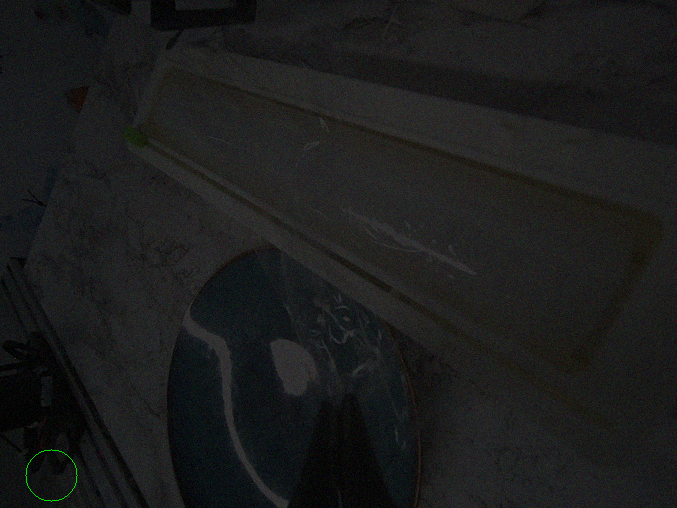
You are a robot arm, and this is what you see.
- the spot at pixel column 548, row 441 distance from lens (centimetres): 15
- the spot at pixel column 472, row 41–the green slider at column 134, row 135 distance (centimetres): 26
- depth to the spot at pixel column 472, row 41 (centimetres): 20
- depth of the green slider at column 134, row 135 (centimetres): 21
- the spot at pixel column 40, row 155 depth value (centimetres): 50
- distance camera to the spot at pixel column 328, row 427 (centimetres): 8
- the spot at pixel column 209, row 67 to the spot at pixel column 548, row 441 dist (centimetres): 30
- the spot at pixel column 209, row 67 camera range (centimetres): 20
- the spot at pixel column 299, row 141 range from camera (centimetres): 16
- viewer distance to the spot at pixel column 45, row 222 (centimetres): 48
